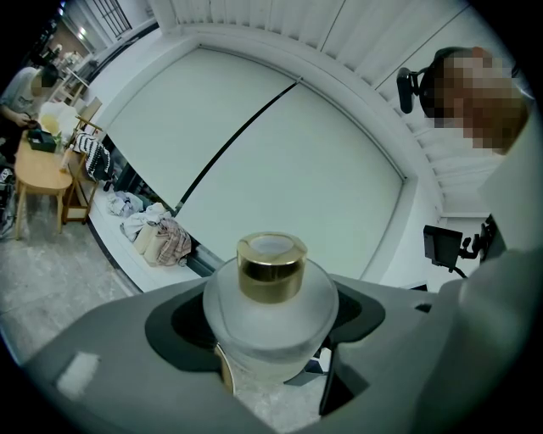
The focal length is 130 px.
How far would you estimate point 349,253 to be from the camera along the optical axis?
1.093m

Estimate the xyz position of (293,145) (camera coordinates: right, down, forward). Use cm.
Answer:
(20.2, -61.2, 104.5)

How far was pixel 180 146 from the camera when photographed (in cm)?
92.5

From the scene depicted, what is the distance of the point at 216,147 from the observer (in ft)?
3.168

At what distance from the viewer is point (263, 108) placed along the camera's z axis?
3.360ft

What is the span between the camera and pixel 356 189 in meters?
1.114

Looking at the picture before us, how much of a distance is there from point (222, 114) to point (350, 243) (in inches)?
67.92

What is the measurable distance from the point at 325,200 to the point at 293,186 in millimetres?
314

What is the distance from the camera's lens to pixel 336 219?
3.539 feet

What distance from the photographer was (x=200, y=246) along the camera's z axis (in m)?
1.245

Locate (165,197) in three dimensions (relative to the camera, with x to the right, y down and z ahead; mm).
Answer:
(-882, -147, 906)

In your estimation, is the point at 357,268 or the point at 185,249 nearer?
the point at 185,249

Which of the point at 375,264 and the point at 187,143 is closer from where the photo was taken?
the point at 187,143

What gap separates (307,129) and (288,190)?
65.0cm

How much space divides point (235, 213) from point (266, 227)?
271 millimetres

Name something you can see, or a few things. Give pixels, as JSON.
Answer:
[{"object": "gold cap", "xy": [271, 266]}, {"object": "small container", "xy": [269, 315]}]

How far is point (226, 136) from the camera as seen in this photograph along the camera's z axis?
97.6cm
